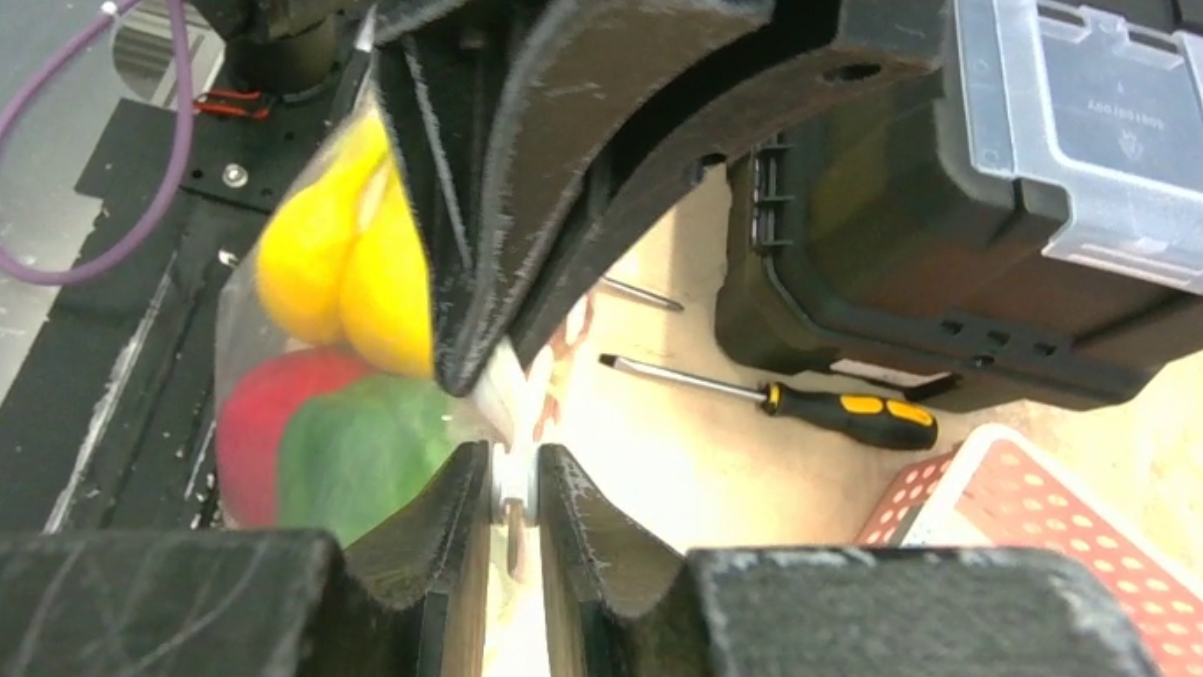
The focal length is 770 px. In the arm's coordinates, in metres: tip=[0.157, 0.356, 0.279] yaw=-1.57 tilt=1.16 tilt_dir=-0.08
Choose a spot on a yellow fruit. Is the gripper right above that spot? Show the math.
Yellow fruit: pixel (389, 236)
Going straight down, the gripper lands at: (513, 456)
Gap right in the image ~ -0.025 m
Gap up in the image ~ 0.076 m
Image right, in the arm's axes = (cos(yaw), sin(yaw)) = (cos(-1.57), sin(-1.57)) = (0.001, -1.000)
Image up, in the arm's axes = (-sin(yaw), cos(yaw)) = (1.000, 0.001)
Move = gap right * image right + gap up * image up = -0.025 * (0.001, -1.000) + 0.076 * (1.000, 0.001) = (0.076, 0.025) m
Target = tip + move = (0.157, 0.356) + (0.076, 0.025) = (0.233, 0.381) m
Length of the move = sqrt(0.076**2 + 0.025**2) = 0.080 m
Lined up (within 0.02 m)? 0.080 >= 0.02, so no
